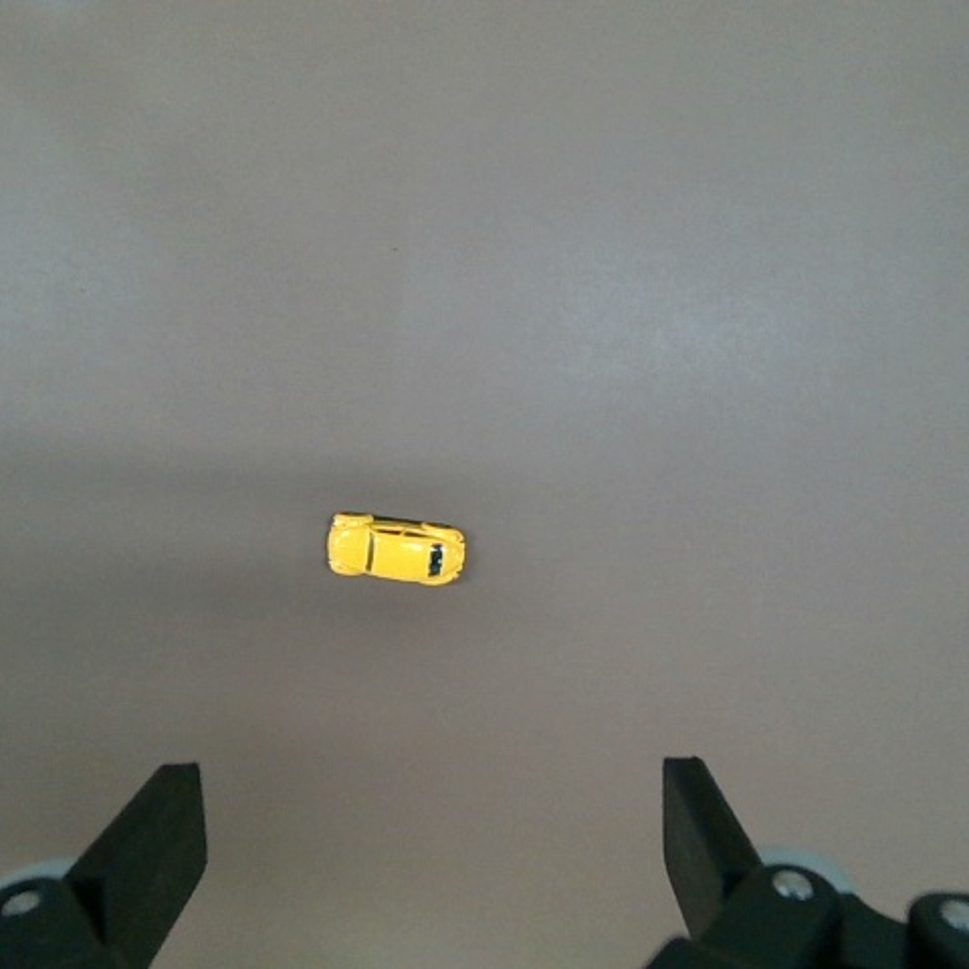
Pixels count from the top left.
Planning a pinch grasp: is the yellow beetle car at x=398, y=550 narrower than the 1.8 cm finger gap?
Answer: No
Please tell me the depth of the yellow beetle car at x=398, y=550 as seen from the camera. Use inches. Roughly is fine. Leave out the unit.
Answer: 23
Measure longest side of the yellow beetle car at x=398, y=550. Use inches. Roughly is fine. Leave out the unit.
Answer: 4
